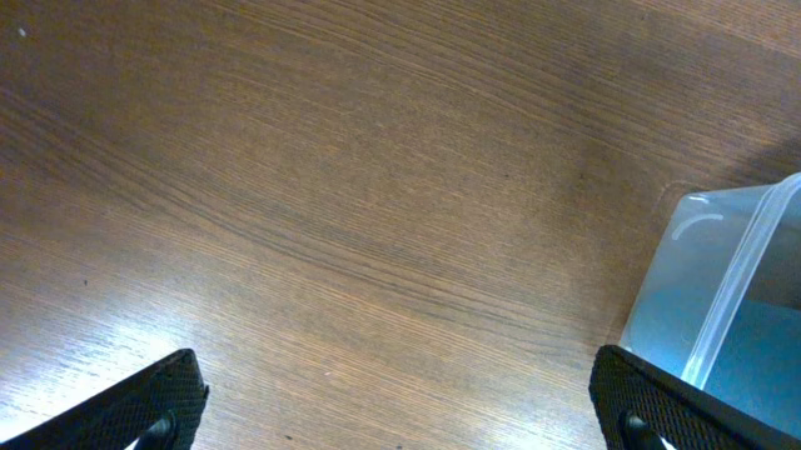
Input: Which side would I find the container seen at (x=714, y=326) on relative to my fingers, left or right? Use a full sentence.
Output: The container seen at (x=714, y=326) lies to the gripper's right.
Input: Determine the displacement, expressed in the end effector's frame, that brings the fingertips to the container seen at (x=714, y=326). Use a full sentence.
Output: The TCP reaches the container seen at (x=714, y=326) after a tool-frame translation of 15.7 cm to the right, 6.1 cm down and 8.7 cm forward.
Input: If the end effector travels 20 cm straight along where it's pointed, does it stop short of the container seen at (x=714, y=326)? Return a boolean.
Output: False
